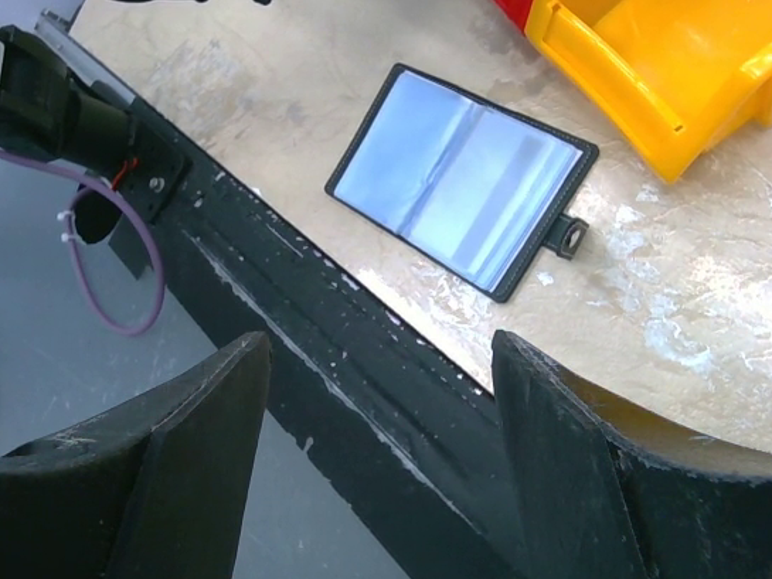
- How far should the end effector advance along its axis to be level with the yellow bin at pixel (687, 31)? Measure in centimetres.
- 20.4 cm
- How far sideways must you move the gripper to be aligned with the yellow bin at pixel (687, 31)? Measure in centimetres.
- 16.2 cm right
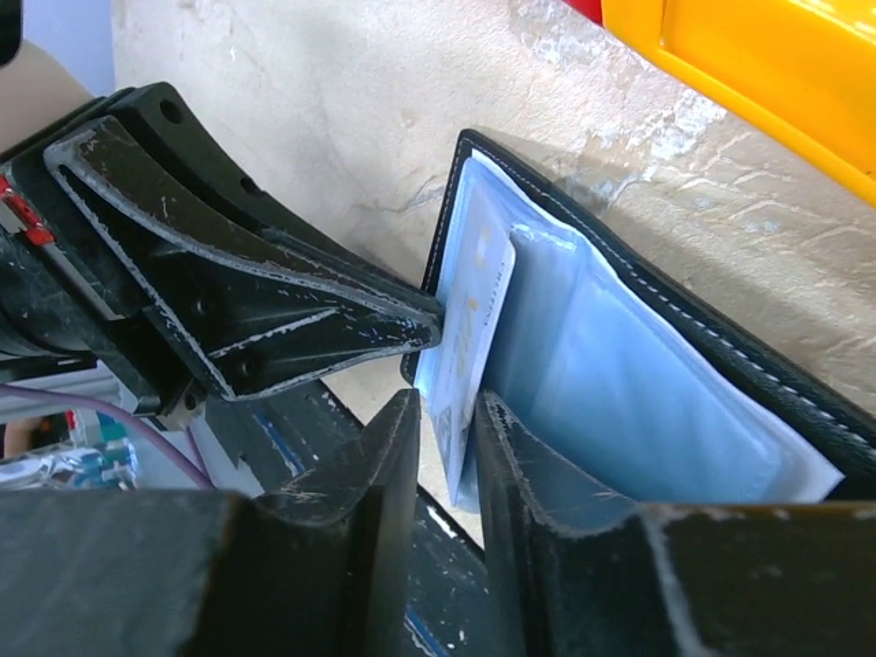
- How far should the end effector advance along its axis to be level with the white VIP credit card at pixel (479, 259)? Measure in centimetres.
- 4.0 cm
- How far sideways must you move the gripper to be aligned with the white VIP credit card at pixel (479, 259)? Measure in centimetres.
- 1.1 cm right
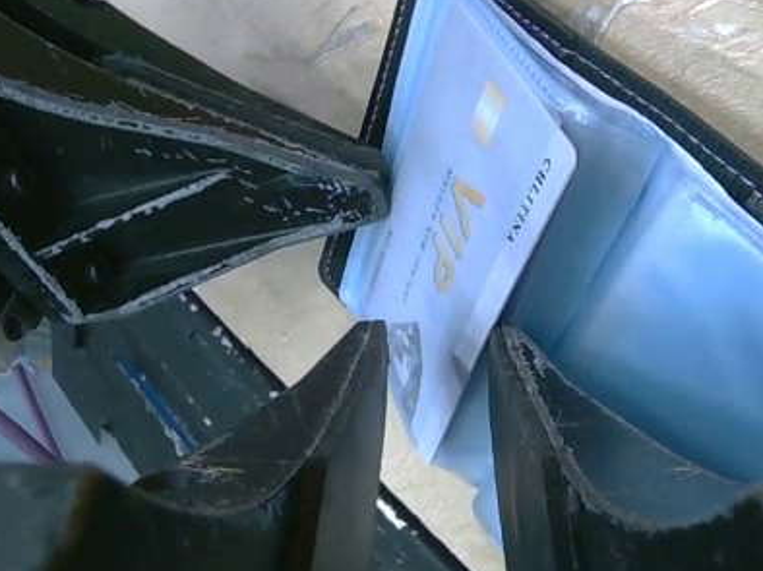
- How far should the end effector advance along its axis to be level with the white VIP credit card at pixel (483, 159)? Measure in centimetres.
- 2.1 cm
- How far sideways must you move the gripper to be aligned with the white VIP credit card at pixel (483, 159)? Measure in centimetres.
- 0.9 cm right
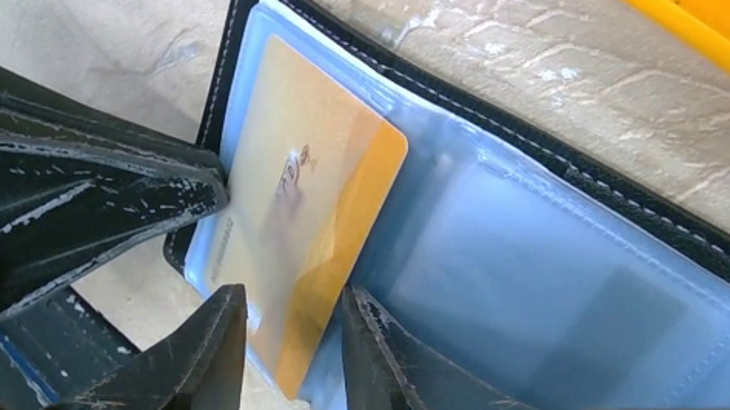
- How far should the end effector advance along its axis to be level with the pale VIP card at pixel (319, 159)? Measure in centimetres.
- 2.4 cm
- How far sideways must you move the gripper to be aligned with the pale VIP card at pixel (319, 159)? Measure in centimetres.
- 0.7 cm right
